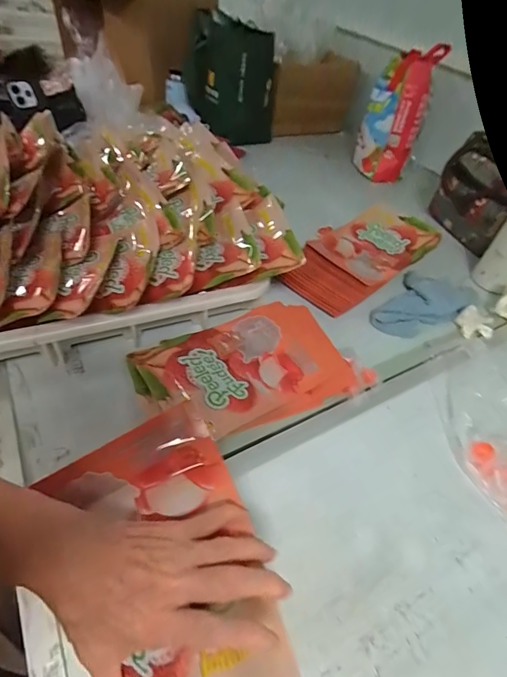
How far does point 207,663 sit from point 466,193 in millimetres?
900

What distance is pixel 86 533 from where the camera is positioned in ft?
0.849

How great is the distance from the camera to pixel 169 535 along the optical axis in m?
0.276

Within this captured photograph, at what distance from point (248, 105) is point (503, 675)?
115.3cm

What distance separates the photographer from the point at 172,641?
0.779 feet

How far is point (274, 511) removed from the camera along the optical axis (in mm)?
408

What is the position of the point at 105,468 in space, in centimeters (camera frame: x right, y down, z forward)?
(-12.5, 11.0, 31.8)

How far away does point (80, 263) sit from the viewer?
1.603 ft

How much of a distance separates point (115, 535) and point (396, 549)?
289mm

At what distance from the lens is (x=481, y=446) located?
46.2cm

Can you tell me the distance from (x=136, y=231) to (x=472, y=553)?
1.861ft

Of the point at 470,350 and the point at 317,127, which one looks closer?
the point at 470,350

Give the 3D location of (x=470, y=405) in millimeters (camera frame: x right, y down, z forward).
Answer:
(292, 90, 505)

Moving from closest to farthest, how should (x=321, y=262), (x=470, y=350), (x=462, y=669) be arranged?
(x=462, y=669) < (x=470, y=350) < (x=321, y=262)

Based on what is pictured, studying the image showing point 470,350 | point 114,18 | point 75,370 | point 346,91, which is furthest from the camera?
point 346,91

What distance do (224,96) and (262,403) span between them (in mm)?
908

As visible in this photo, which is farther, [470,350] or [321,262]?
[321,262]

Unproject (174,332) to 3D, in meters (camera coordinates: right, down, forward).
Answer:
(-0.120, -0.010, 0.575)

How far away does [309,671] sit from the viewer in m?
0.316

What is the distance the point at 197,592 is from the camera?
254mm

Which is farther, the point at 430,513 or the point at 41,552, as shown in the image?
the point at 430,513

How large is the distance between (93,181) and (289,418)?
1.596ft

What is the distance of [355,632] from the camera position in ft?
1.111
